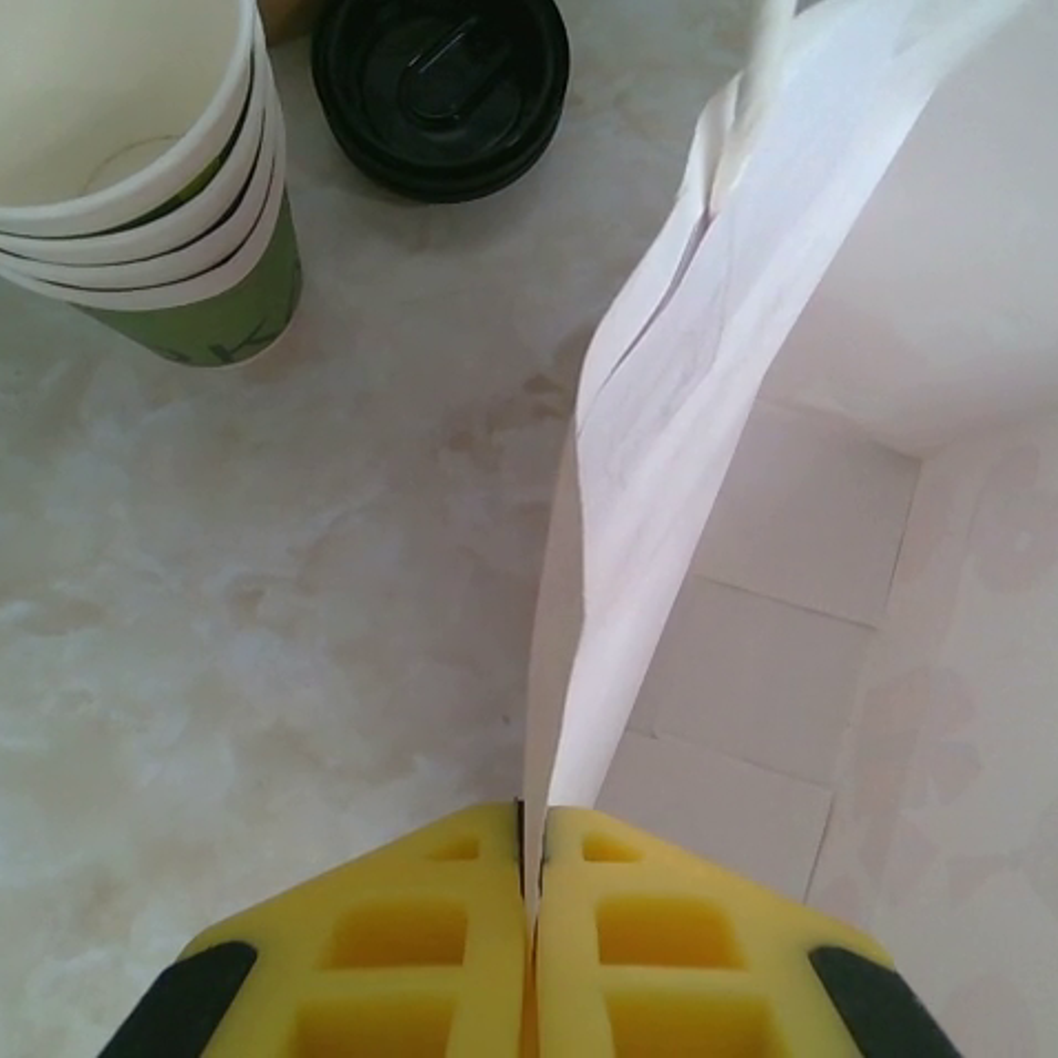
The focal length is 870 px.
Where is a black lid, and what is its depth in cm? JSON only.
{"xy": [439, 85], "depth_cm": 31.9}
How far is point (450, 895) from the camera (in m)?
0.072
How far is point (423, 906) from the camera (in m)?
0.072
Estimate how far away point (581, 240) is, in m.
0.338
